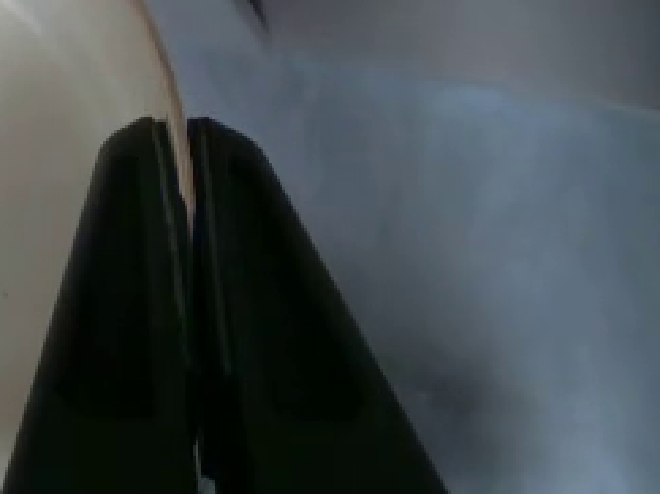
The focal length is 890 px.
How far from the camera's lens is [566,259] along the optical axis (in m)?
0.865

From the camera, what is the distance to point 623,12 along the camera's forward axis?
0.768 meters

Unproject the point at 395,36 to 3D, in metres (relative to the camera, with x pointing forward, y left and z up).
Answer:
(0.796, -0.054, 0.185)

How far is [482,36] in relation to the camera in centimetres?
78.7

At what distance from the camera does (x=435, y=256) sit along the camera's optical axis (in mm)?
879

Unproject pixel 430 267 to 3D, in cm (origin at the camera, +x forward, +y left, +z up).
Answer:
(87.8, -8.8, -1.8)

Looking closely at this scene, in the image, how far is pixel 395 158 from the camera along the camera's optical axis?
89.5 cm

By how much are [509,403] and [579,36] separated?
0.323 meters

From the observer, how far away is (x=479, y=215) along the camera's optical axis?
87.8 centimetres

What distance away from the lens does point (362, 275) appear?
884 millimetres

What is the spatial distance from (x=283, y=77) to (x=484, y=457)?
405 millimetres

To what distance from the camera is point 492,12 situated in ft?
2.574

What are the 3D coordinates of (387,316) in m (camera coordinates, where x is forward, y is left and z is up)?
(0.876, -0.048, -0.064)

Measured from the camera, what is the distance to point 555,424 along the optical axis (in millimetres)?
846
